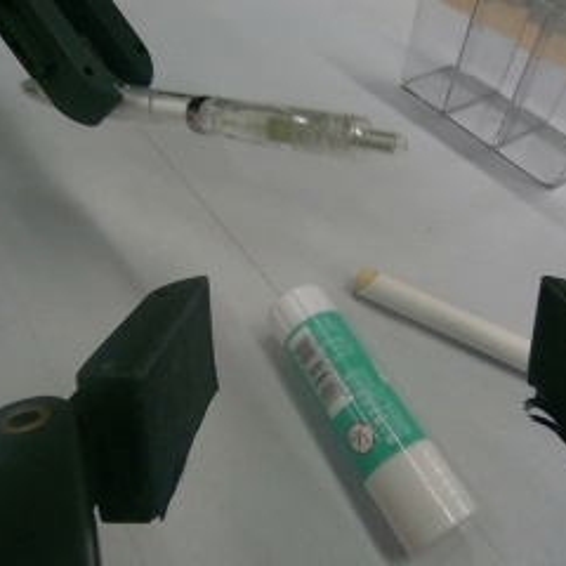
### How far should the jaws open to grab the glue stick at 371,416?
2.4 cm, roughly.

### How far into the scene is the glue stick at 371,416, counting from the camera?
Its depth is about 16.4 cm.

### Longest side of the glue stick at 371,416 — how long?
That's around 9.4 cm.

